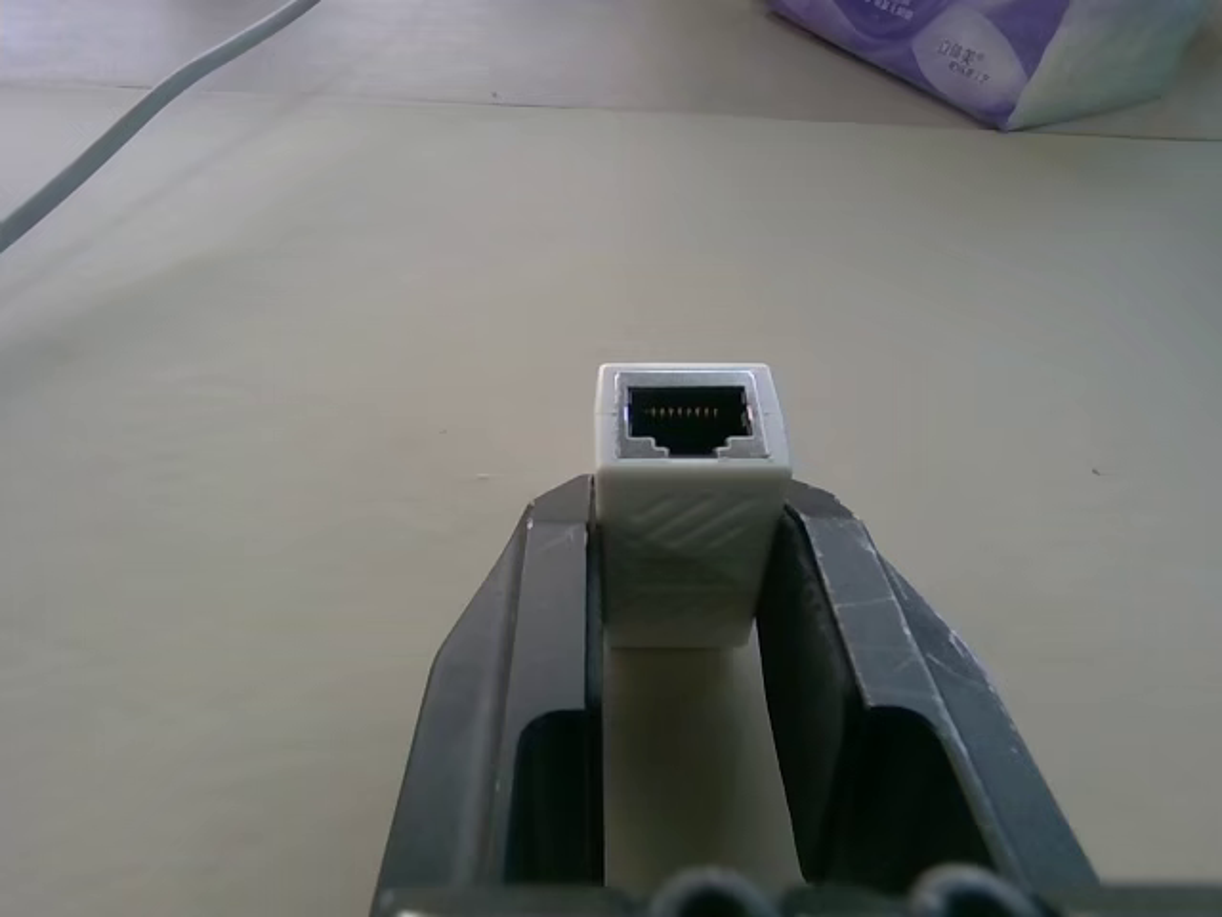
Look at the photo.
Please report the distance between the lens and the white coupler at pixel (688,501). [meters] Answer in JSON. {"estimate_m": 0.081}
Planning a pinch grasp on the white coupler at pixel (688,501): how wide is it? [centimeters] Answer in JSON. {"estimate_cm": 2.0}
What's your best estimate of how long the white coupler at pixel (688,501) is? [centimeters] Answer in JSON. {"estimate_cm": 3.5}
